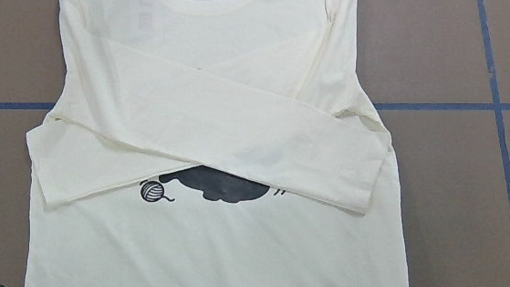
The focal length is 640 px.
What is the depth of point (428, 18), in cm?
95.9
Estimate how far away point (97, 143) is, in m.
0.878
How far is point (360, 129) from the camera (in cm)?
88.8
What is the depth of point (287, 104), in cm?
88.6
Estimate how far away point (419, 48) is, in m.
0.938
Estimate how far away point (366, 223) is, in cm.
83.4
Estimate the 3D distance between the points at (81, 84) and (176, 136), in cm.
15.6
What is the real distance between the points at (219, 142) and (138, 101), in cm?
13.0
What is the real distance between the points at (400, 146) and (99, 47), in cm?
45.2
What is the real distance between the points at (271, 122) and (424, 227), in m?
0.248
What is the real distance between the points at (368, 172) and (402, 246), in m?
0.117
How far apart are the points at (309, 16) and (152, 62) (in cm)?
24.3
